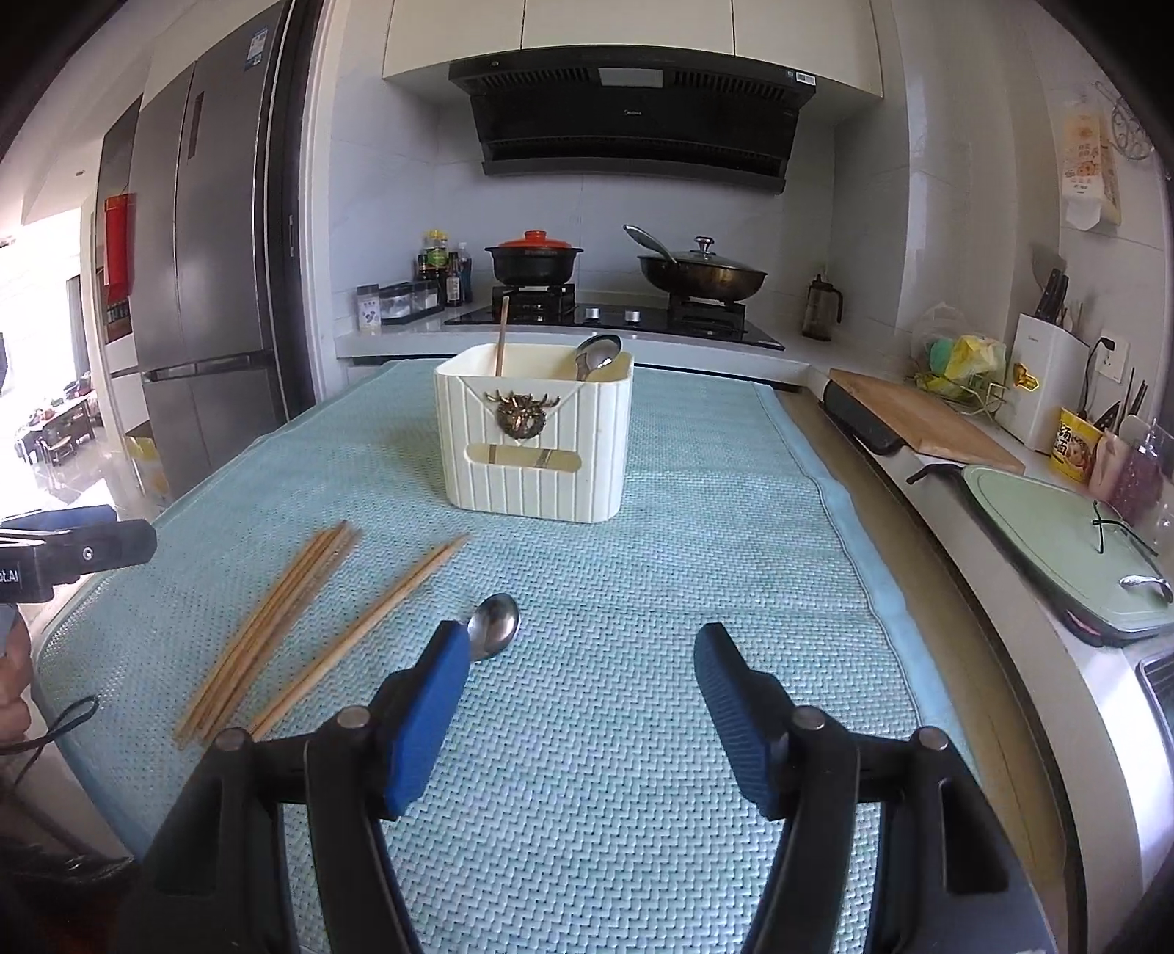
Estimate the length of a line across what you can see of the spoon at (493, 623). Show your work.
Real size ~ 3.6 cm
Endpoints: (490, 595), (497, 653)
Size in pixels = sqrt((497 - 490)**2 + (653 - 595)**2) = 58 px
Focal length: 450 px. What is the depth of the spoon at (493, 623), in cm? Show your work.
Depth = focal length * real size / size in pixels = 450 * 3.6 / 58 = 27.9 cm
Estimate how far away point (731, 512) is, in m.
0.416
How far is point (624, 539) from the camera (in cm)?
36.5
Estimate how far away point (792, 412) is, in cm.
69.2
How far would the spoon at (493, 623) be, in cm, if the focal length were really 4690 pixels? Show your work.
Depth = focal length * real size / size in pixels = 4690 * 3.6 / 58 = 291.1 cm
